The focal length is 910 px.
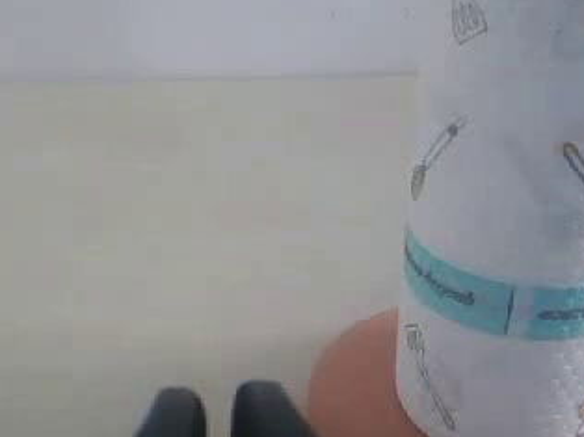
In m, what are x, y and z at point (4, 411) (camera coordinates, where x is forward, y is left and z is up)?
(0.375, 0.121, -0.081)

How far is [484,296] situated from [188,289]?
208mm

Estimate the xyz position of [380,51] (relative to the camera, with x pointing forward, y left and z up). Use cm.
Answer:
(68.2, -6.4, 12.2)

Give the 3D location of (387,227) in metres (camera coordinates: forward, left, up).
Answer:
(0.509, -0.052, -0.005)

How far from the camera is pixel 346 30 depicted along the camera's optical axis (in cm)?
67.1

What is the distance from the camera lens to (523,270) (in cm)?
26.8

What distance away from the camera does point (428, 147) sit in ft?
0.88

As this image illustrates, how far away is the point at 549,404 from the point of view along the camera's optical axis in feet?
0.98

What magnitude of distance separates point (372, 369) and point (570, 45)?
0.587 feet

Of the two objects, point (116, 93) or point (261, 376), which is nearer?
point (261, 376)

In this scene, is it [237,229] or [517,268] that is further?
[237,229]

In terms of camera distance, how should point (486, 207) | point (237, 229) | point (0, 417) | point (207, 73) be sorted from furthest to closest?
point (207, 73), point (237, 229), point (0, 417), point (486, 207)

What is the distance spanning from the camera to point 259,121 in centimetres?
62.4

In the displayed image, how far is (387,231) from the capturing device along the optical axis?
507mm

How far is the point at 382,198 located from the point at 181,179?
120mm

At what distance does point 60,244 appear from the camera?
48.8 centimetres

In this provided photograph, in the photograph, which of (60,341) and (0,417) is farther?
(60,341)

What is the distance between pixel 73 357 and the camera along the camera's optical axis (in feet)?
1.34

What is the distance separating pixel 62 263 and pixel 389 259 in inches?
6.75

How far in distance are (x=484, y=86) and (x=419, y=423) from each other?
0.14m

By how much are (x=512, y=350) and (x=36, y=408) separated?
20.2 centimetres

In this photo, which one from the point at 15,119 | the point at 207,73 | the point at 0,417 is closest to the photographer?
the point at 0,417

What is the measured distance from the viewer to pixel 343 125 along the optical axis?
62.1cm
